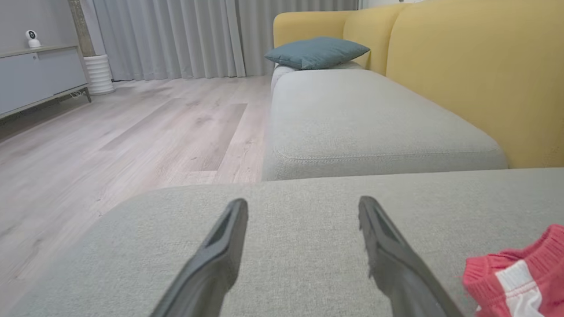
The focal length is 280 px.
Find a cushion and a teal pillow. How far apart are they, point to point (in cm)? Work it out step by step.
Cushion: at (356, 126), depth ~ 68.2 cm
Teal pillow: at (317, 52), depth ~ 158.1 cm
Offset across the image ~ 59.4 cm
Depth offset = 158.1 - 68.2 = 89.9 cm
Straight-line distance = sqrt(offset across the image**2 + depth offset**2) = sqrt(59.4**2 + 89.9**2) = 107.8 cm
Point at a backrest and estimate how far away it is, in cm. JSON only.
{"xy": [539, 58], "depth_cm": 58.5}
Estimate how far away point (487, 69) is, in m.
0.742
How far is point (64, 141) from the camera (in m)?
1.674
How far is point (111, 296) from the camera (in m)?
0.260
